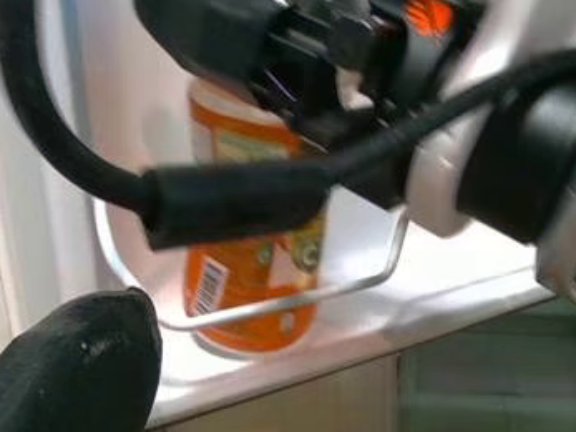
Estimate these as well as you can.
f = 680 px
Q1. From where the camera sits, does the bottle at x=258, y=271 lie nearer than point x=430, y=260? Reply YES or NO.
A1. YES.

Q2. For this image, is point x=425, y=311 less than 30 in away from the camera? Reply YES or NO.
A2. YES.

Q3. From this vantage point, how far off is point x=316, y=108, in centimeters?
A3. Approx. 16.6 cm.

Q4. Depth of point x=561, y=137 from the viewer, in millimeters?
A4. Approx. 143 mm.

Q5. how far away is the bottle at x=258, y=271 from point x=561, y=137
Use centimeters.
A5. Approx. 12.3 cm.

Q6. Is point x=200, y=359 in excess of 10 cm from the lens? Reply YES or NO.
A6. YES.

